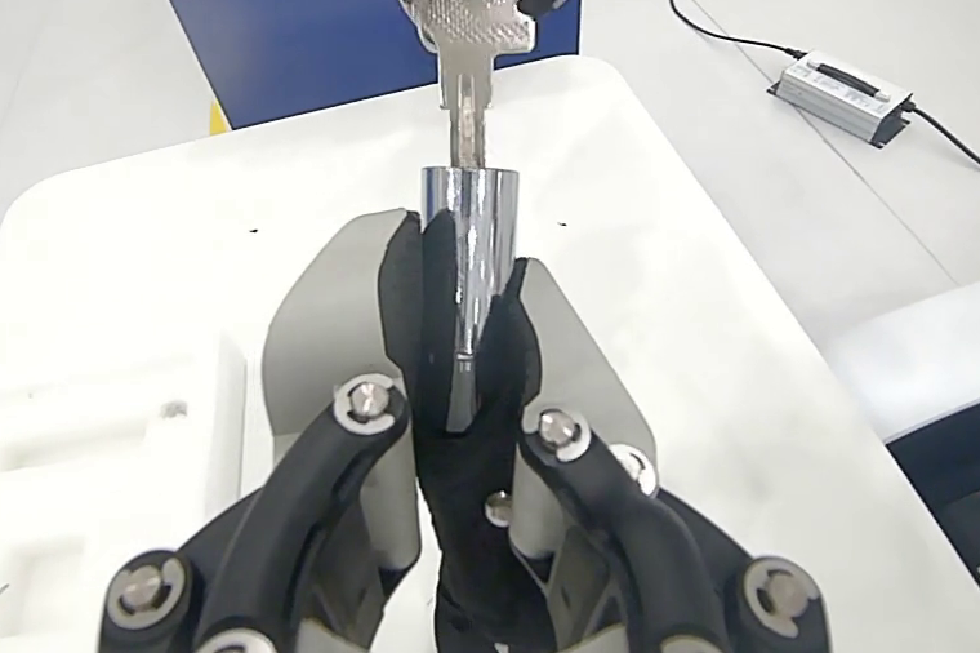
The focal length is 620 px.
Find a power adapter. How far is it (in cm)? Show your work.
Pixel: (814, 83)
Edge pixels: (787, 67), (906, 125)
Apparent size = √((906 - 787)² + (125 - 67)²) = 132 px
Actual size ≈ 28.3 cm
Depth = focal length · actual size / apparent size = 620 · 28.3 / 132 = 132.9 cm
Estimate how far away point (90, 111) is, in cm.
168.3
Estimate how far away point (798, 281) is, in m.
1.15
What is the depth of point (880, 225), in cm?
121.1
